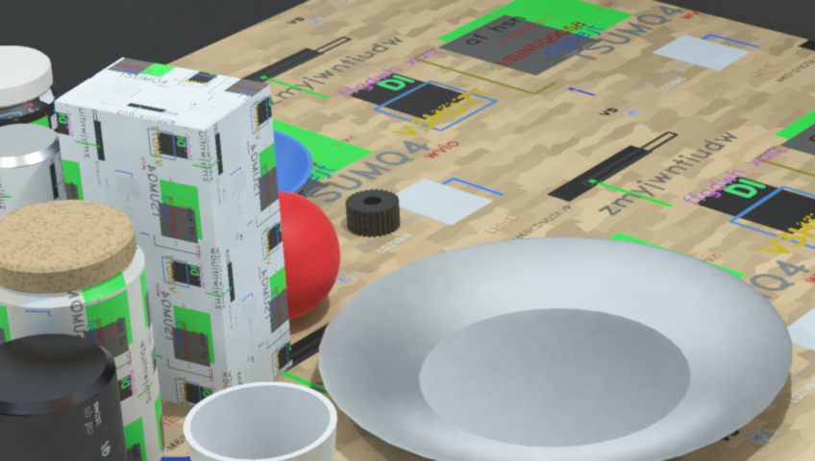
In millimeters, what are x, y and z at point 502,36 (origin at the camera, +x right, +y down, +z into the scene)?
(72, -147, 1748)

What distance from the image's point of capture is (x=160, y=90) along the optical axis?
1.241 meters

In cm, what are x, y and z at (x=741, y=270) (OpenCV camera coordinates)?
(20.3, 2.4, 139.9)

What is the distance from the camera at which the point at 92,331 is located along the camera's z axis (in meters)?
1.158

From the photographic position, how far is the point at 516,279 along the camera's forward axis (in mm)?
1377

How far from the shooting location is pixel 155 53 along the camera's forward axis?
151.52 inches

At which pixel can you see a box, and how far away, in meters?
(189, 214), 1.225 meters

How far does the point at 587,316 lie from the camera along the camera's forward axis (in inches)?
53.14

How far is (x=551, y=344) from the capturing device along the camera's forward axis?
1323 millimetres

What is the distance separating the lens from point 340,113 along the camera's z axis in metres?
1.634

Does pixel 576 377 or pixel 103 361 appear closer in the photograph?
pixel 103 361

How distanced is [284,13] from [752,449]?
2.334ft

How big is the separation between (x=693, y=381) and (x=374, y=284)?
20.2cm

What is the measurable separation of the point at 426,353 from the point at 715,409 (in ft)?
0.581

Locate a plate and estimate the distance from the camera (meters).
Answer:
(555, 352), 1.314 meters

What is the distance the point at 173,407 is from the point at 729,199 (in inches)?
16.11

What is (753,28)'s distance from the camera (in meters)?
1.738

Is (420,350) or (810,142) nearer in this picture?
(420,350)
